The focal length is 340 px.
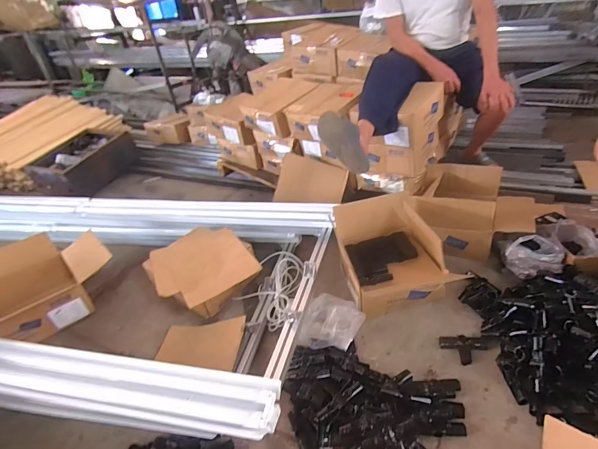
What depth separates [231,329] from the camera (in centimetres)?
108.6

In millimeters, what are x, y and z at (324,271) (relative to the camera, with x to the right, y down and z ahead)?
(106, 186, 1359)

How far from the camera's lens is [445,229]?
1.243m

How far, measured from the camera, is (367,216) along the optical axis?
1.276 meters

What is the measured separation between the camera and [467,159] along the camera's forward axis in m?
1.732

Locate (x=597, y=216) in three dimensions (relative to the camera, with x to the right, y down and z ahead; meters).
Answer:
(1.337, -0.038, 1.390)

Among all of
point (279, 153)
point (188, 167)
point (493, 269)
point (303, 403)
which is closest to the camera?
point (303, 403)

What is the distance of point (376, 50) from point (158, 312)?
1.635 metres

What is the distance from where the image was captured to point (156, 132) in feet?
8.626

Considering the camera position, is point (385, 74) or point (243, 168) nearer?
point (385, 74)

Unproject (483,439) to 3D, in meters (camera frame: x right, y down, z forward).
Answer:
(0.444, 0.518, 0.779)

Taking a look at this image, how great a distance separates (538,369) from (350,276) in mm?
566

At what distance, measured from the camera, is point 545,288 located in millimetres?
958

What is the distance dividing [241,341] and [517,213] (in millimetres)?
1097

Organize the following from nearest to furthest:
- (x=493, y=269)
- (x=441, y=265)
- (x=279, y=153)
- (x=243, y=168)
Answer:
1. (x=441, y=265)
2. (x=493, y=269)
3. (x=279, y=153)
4. (x=243, y=168)

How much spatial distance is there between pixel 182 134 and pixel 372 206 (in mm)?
1835

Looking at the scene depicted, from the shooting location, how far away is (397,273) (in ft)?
3.721

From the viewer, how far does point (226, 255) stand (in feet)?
4.465

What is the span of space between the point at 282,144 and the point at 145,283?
849mm

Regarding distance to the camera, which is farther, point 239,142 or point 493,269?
point 239,142

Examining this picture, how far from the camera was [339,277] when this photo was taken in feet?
4.318

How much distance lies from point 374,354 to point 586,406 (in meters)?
0.534
